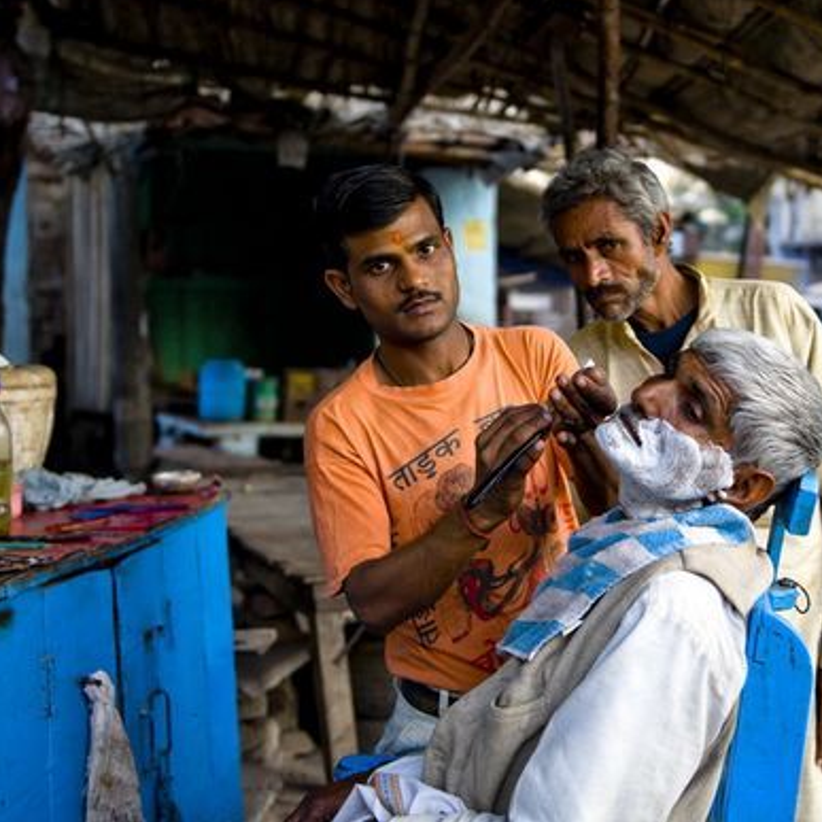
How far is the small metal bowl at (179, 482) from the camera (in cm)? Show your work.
Edge pixels: (149, 481), (203, 481)
Physical size: about 16.2 cm
Size in the image = 203 - 149 = 54 px
Focal length: about 1090 px
Distance from the camera = focal length * physical size / size in the image = 1090 * 16.2 / 54 = 327.0 cm
